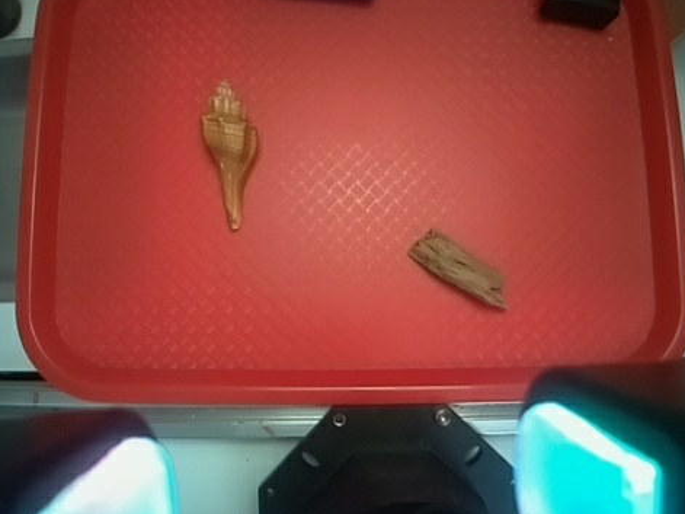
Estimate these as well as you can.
Prompt: the depth at the shell at [230, 146] in inches? Return JSON.
Response: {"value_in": 11.8}

Prompt: How far is point [16, 222] away from the shell at [230, 146] in inches? Return JSON.
Response: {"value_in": 6.3}

Prompt: Let me check the distance from the flat jagged grey-brown wood fragment at [457, 271] to the red plastic tray at [342, 374]. Report lengths in inches. Return JSON.
Response: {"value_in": 3.8}

Prompt: What's the camera's distance to the flat jagged grey-brown wood fragment at [457, 271] in inches? Return JSON.
Response: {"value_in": 11.8}

Prompt: Estimate depth: the red plastic tray at [342, 374]. Report lengths in inches. Return JSON.
Response: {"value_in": 11.6}

Prompt: How far is point [159, 216] located from point [265, 19] in inches? Return JSON.
Response: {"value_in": 5.9}

